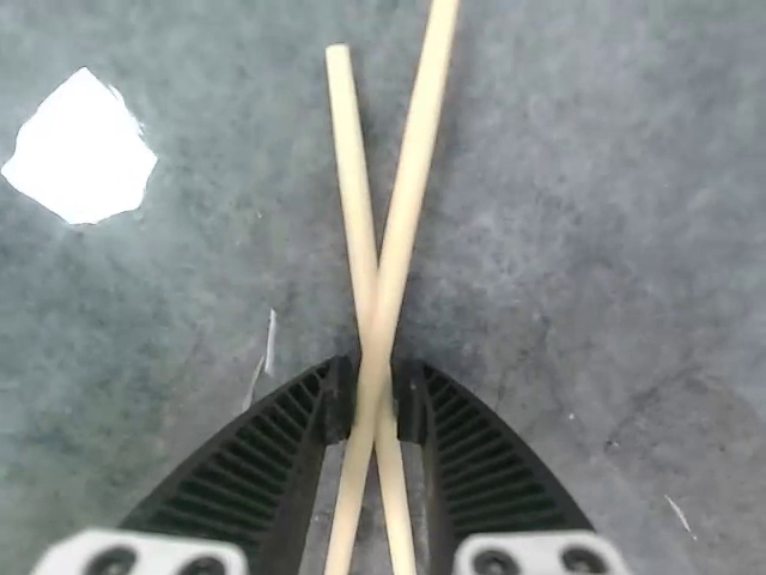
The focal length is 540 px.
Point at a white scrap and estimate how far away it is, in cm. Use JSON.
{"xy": [83, 147], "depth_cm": 10.5}
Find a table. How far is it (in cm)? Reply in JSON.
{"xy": [624, 240], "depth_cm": 11.1}
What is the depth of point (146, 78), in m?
0.101
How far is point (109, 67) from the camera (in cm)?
10.0
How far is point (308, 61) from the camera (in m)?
0.101
